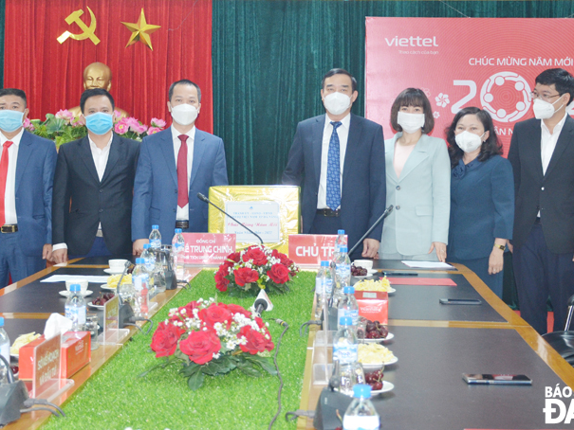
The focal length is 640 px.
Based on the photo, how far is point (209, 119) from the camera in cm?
562

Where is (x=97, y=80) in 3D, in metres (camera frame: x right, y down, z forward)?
(-1.60, -1.13, 5.39)

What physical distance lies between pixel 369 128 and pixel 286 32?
7.43ft

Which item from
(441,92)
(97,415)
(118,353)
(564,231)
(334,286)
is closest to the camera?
(97,415)

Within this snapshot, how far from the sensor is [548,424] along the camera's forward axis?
1.24m

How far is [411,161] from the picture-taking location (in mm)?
3569

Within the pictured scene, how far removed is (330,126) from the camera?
12.3 ft

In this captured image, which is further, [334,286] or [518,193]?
[518,193]

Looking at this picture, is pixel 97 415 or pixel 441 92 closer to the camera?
pixel 97 415

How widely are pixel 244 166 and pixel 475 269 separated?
274cm

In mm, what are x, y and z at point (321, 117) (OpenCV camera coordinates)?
(204, -579, 3793)

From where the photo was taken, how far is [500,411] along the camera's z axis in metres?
1.30

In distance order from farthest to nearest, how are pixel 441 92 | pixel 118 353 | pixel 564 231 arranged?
1. pixel 441 92
2. pixel 564 231
3. pixel 118 353

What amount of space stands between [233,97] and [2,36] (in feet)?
7.15

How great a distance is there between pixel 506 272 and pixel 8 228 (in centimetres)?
377

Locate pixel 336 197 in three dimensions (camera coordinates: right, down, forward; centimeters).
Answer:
(28, -10, 366)

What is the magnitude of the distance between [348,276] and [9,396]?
1.38 meters

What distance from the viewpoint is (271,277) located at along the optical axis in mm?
2479

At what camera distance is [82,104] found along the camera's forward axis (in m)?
3.86

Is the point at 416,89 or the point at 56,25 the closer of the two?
the point at 416,89

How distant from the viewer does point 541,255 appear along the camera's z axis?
3673 millimetres

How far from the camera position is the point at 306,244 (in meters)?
3.13

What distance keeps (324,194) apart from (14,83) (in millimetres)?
3456
